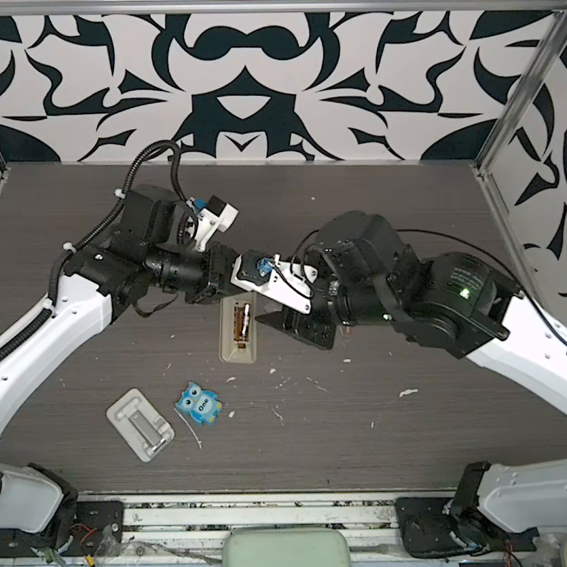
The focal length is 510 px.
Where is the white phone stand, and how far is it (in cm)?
(147, 432), 82.1 cm
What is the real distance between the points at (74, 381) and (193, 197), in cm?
41.7
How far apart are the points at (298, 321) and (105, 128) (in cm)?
79.8
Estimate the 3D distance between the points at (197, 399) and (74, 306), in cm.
40.6
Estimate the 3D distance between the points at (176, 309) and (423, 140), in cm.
83.3
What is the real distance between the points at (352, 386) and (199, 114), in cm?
65.9
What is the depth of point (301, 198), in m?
1.172
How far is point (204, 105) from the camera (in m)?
1.157
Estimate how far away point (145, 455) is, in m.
0.805
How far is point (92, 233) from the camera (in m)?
0.624
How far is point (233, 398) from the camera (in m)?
0.880
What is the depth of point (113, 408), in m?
0.856
